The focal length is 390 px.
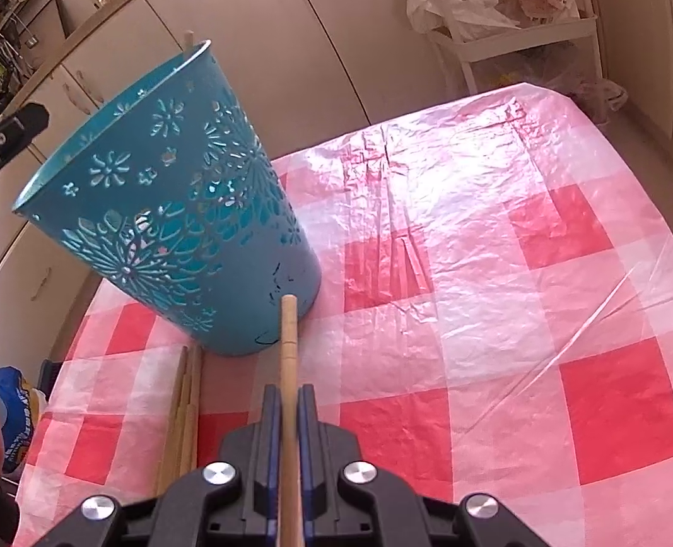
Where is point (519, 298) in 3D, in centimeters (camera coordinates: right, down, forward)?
(9.5, 1.1, 18.6)

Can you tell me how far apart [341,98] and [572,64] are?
632 mm

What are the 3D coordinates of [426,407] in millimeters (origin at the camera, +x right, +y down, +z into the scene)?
(43, 62, 170)

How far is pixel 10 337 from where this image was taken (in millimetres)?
900

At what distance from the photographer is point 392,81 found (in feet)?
3.148

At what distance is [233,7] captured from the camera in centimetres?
80.2

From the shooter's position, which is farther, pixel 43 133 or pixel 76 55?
pixel 43 133

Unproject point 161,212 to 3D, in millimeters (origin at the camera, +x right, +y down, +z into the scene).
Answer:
(-72, -26, 149)

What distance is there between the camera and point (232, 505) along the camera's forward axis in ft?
0.216

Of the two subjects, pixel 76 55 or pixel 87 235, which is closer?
pixel 87 235

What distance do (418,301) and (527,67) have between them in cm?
82.2

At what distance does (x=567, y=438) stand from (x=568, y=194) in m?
0.149

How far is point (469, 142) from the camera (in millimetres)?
279

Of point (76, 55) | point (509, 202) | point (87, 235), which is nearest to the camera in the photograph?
point (87, 235)

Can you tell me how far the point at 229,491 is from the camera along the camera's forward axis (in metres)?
0.067

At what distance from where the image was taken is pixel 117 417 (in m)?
0.240

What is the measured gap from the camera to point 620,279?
0.163 metres

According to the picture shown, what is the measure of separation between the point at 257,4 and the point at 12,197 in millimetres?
1034

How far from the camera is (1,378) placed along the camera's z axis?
54.1cm

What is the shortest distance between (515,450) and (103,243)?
7.85 inches

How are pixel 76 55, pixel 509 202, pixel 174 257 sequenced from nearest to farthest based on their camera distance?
pixel 174 257 → pixel 509 202 → pixel 76 55

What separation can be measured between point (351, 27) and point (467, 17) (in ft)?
1.157

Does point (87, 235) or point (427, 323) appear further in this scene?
point (427, 323)
